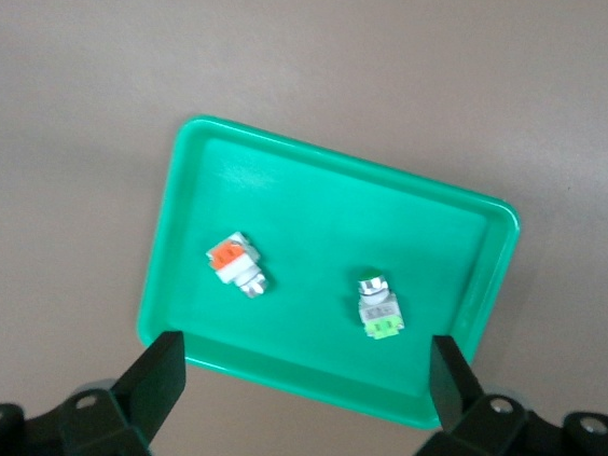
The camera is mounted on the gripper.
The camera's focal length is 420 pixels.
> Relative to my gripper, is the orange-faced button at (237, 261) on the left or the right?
Left
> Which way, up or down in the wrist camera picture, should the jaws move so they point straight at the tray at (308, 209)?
Up
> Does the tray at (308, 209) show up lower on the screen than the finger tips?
No
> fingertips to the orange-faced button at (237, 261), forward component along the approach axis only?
24.2 cm
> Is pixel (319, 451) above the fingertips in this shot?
No
